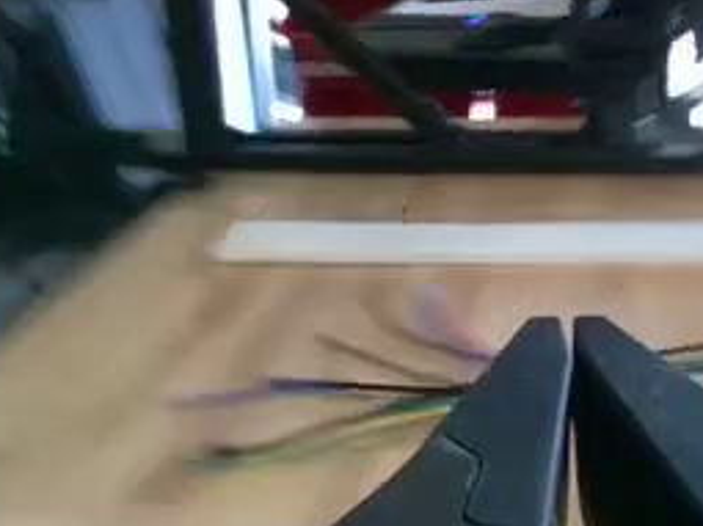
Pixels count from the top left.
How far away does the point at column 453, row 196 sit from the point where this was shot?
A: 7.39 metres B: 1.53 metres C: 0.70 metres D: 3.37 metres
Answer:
C
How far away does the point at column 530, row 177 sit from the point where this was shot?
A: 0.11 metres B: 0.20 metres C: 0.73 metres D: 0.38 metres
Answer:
C
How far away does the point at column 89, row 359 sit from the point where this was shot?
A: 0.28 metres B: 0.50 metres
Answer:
B
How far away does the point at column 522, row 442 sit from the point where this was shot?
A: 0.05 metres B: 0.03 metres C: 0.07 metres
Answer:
C
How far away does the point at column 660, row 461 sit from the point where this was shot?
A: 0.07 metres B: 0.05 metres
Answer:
A
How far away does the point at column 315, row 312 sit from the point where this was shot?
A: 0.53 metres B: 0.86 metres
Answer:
A
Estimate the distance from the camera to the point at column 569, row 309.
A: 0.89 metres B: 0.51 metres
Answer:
B
